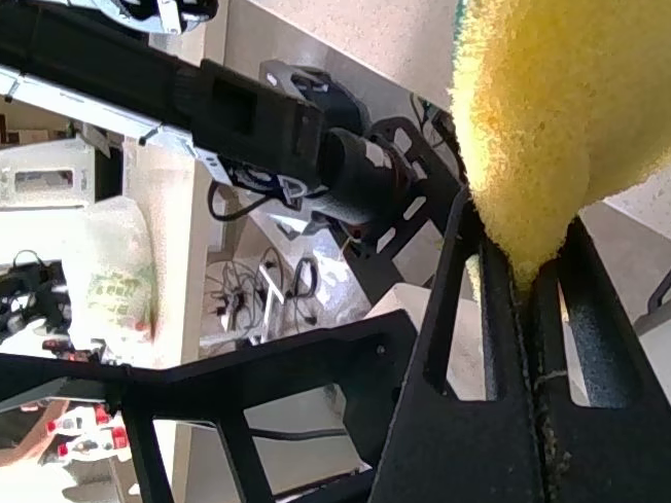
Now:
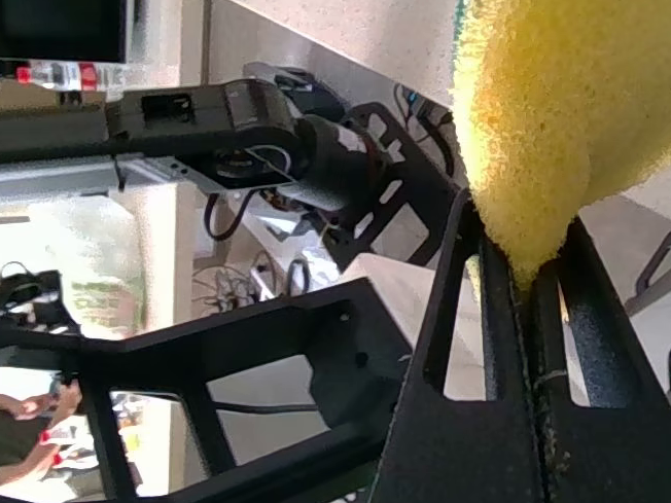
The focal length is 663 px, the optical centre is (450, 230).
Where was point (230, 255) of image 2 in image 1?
[238, 249]
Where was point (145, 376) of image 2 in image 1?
[185, 405]
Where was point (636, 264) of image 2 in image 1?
[649, 282]
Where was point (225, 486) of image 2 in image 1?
out of view
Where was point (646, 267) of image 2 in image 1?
[659, 286]
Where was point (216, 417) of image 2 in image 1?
[252, 444]
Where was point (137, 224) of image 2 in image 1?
[151, 220]
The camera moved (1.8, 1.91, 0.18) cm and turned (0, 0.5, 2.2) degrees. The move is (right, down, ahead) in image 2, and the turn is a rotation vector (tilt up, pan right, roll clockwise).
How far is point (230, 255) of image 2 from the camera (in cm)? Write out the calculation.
Same point in image 1: (238, 249)
Lens distortion: small
Corrected for the turn = (238, 249) rotated by (0, -0.5, -2.2) degrees = (232, 257)
Parallax in x = 232 - 230 = 2 px, too small to triangulate
Depth ≈ 347.3 cm
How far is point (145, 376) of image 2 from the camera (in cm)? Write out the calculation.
Same point in image 1: (185, 405)
Lens distortion: small
Corrected for the turn = (185, 405) rotated by (0, -0.5, -2.2) degrees = (185, 416)
Parallax in x = 185 - 145 = 40 px
Pixels from centre = 185 - 450 = -265 px
Depth = (focal length × move right - pixels from centre × move ahead) / parallax = (663 × 1.8 - (-265) × 0.18) / 40 = (1193.4 - (-47.7)) / 40 = 1241.1 / 40 = 31.0 cm
